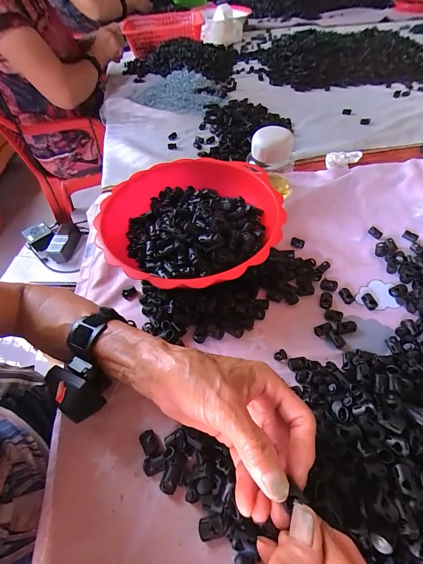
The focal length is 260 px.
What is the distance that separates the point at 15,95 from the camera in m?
0.688

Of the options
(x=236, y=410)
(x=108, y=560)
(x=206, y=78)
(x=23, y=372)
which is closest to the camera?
(x=236, y=410)

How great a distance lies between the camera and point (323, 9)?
1.177m

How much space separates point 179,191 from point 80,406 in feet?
1.041

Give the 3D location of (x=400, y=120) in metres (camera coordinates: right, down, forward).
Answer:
(0.446, -0.380, 0.619)

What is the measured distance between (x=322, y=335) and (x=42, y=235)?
2.917 feet

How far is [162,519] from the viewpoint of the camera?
0.219 meters

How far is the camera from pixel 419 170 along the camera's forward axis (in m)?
0.480

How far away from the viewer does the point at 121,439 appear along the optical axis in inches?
9.95

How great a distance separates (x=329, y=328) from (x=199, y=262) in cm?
17.1

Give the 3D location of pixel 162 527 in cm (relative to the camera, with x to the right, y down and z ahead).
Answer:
(-4.0, 20.2, 21.6)

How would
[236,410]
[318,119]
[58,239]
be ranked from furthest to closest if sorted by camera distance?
[58,239], [318,119], [236,410]

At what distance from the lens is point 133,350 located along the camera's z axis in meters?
0.218

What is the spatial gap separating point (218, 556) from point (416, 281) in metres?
0.361

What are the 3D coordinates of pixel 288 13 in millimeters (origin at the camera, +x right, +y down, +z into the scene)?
(318, -1104, 1080)

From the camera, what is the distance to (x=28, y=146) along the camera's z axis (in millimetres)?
766

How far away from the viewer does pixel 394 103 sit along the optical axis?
66.2cm

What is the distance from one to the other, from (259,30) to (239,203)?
1.225m

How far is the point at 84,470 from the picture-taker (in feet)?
0.792

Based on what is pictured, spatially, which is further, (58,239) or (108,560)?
(58,239)

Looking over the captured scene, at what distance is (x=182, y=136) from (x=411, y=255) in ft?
1.666

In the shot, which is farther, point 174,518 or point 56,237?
point 56,237
